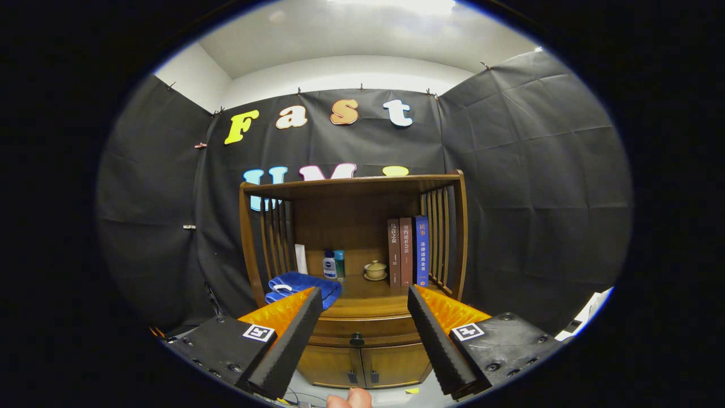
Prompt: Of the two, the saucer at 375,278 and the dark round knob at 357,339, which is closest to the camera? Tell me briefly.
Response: The dark round knob.

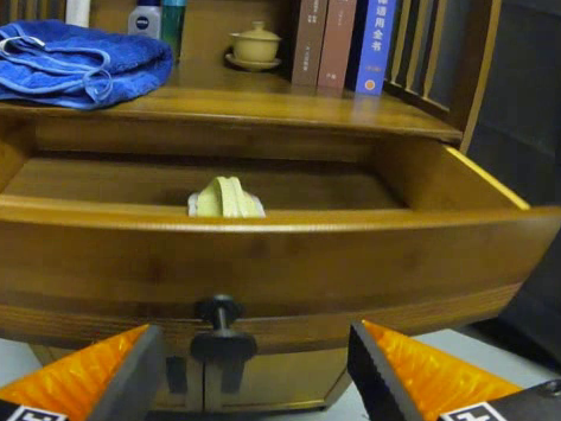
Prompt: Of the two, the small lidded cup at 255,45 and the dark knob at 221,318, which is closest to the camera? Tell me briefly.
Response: The dark knob.

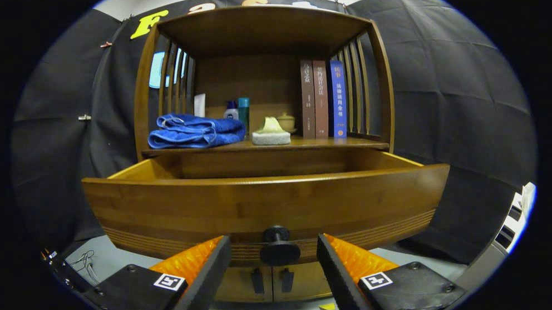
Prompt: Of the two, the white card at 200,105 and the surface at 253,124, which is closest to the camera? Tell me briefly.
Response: The white card at 200,105.

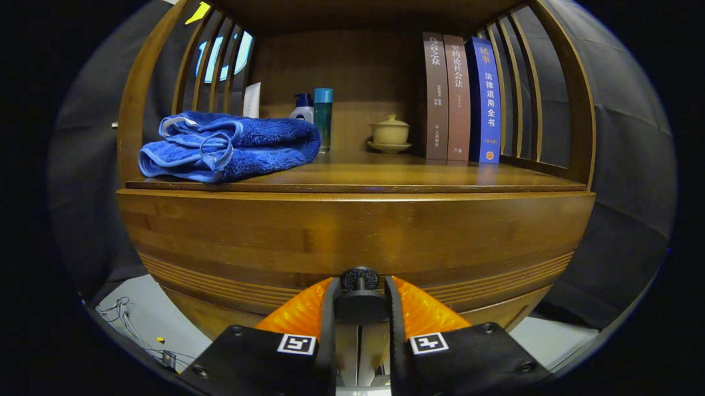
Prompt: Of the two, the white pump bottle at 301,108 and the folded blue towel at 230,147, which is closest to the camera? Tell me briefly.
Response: The folded blue towel.

